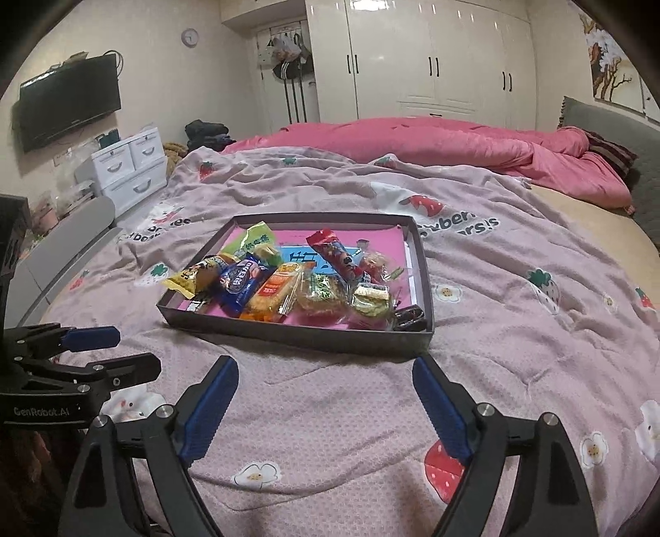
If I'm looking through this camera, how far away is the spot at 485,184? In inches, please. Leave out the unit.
18.6
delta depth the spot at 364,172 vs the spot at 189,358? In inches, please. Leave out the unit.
13.2
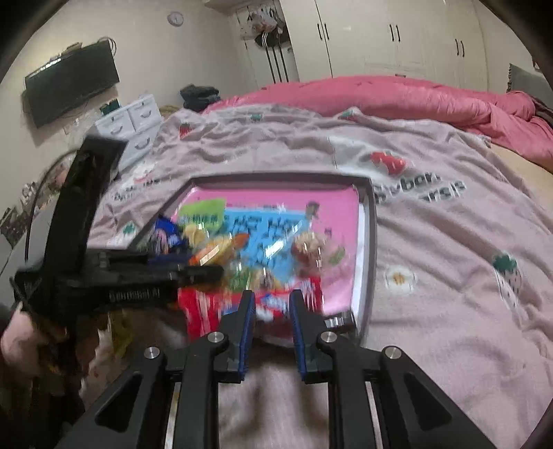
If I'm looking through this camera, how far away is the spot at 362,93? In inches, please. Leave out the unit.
19.7
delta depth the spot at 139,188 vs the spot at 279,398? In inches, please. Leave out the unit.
11.3
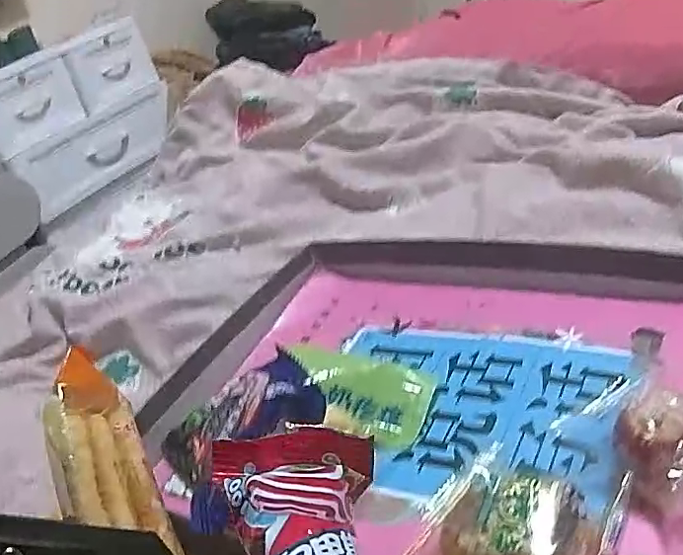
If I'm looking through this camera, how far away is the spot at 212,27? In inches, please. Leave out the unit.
88.1
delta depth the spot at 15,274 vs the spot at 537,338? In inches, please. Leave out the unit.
37.5
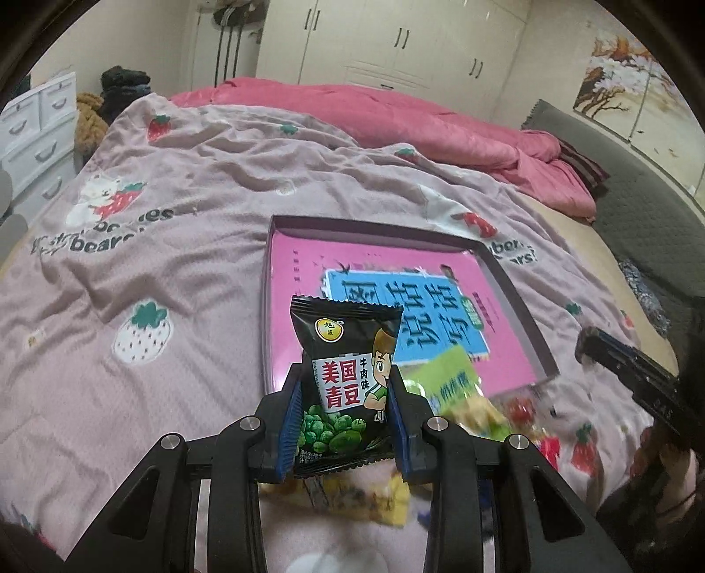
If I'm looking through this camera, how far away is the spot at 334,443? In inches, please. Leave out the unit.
3.6
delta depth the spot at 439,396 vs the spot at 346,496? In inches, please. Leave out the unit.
1.7
